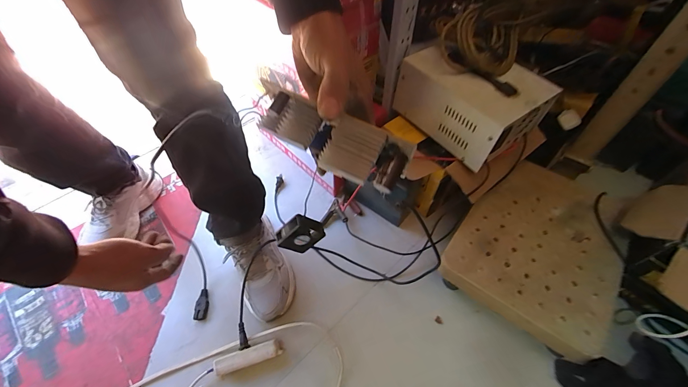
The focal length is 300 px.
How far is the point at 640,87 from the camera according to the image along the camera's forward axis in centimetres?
58.3

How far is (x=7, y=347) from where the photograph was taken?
23.67 inches

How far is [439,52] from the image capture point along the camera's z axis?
0.62 m

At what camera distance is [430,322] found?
638 mm

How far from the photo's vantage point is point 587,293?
22.23 inches

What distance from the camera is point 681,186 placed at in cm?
64.4

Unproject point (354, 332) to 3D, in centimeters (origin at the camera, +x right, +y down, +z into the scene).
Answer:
(2.2, 30.0, 64.6)

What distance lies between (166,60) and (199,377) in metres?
0.56

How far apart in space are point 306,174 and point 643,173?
3.020 ft

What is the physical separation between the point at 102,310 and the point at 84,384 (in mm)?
138

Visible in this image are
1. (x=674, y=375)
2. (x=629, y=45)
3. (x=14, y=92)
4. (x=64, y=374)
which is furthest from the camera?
(x=629, y=45)

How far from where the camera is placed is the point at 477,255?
620mm

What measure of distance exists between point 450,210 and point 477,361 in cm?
31.6

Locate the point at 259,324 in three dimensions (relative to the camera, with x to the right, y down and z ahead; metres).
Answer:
(-0.176, 0.273, 0.621)

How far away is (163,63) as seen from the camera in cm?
41.3

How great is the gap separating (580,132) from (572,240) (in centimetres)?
25.7

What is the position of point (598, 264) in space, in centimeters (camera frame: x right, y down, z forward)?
(51.0, 14.3, 60.0)

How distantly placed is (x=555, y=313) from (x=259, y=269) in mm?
573

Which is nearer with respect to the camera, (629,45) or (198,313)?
(198,313)

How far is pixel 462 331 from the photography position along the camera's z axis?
0.62 m

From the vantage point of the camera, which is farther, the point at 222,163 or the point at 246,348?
the point at 246,348

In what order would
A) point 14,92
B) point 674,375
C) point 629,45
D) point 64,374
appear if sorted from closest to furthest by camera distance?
point 14,92
point 674,375
point 64,374
point 629,45

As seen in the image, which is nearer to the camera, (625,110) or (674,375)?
(674,375)
